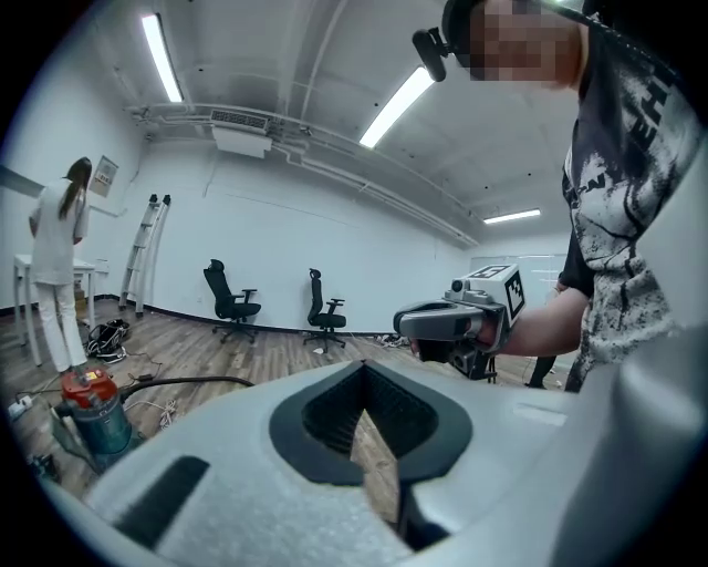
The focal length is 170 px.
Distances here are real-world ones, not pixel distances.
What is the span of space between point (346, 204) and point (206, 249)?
2593 millimetres

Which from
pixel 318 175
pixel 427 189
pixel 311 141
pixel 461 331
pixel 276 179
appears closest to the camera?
pixel 461 331

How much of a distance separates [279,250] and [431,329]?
112.77 inches

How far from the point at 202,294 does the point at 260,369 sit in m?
1.740

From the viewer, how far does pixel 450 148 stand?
2396mm

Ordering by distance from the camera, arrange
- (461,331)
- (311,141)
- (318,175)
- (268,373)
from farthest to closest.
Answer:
(318,175) > (311,141) > (268,373) > (461,331)

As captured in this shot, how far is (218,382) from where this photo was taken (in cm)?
105.3

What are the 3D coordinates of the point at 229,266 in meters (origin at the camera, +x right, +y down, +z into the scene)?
(-2.060, -0.229, 2.272)

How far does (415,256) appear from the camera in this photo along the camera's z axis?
3815 millimetres

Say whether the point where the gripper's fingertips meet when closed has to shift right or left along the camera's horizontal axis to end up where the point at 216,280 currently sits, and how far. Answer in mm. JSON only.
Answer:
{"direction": "left", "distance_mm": 2001}

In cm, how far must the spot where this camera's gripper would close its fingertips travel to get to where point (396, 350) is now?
301.6

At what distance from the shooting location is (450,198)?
3.621 meters

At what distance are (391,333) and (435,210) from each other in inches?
120.15

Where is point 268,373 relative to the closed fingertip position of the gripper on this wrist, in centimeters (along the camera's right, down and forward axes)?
(-92.1, 88.5, 132.8)

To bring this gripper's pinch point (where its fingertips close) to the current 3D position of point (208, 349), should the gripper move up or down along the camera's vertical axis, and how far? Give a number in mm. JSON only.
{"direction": "down", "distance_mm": 745}

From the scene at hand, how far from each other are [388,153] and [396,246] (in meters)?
1.971

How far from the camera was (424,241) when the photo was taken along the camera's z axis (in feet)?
12.936

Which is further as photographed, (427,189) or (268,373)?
(427,189)

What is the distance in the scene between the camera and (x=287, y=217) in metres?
2.634

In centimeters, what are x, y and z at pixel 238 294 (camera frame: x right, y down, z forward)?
(-193.5, 21.4, 234.4)

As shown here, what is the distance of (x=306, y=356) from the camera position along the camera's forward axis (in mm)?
2039

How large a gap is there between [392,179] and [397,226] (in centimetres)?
100.3

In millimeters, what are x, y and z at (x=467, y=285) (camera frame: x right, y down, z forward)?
(162, 7, 225)

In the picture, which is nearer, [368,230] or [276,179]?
[276,179]

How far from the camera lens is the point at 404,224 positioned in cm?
366.3

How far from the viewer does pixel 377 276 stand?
3397 millimetres

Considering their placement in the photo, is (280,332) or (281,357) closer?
(281,357)
